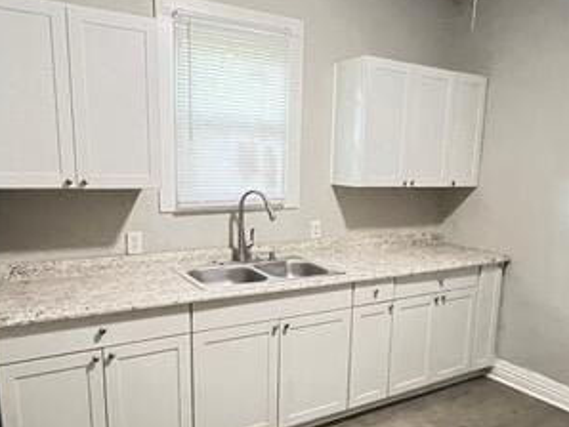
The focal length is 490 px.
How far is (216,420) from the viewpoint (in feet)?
7.71

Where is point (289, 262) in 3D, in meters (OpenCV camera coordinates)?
(0.04, 0.32, 3.03)

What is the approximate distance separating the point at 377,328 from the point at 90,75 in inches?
77.6

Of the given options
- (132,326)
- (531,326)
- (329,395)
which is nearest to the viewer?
(132,326)

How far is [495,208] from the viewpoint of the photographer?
3.45 meters

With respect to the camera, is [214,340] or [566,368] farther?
[566,368]

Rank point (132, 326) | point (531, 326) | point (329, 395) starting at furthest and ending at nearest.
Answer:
point (531, 326) → point (329, 395) → point (132, 326)

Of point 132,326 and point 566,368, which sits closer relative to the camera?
point 132,326

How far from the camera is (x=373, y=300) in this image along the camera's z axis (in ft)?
9.14

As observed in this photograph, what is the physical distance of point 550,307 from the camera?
306 centimetres

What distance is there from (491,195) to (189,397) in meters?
2.50

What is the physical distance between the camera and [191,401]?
2.28 meters

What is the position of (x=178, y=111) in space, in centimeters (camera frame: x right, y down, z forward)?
(-57, -54, 281)

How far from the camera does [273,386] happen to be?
249 centimetres

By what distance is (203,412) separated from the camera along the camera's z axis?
7.59 feet

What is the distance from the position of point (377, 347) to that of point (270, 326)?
755 mm

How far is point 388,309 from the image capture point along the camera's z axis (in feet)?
9.35

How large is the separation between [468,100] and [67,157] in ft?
8.58

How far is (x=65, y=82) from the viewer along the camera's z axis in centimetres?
224

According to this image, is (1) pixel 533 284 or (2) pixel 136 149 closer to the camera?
(2) pixel 136 149

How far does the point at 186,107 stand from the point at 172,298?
3.80 ft

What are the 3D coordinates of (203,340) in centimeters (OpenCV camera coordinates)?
(-37, 61, 229)

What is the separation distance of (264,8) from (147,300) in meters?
1.87
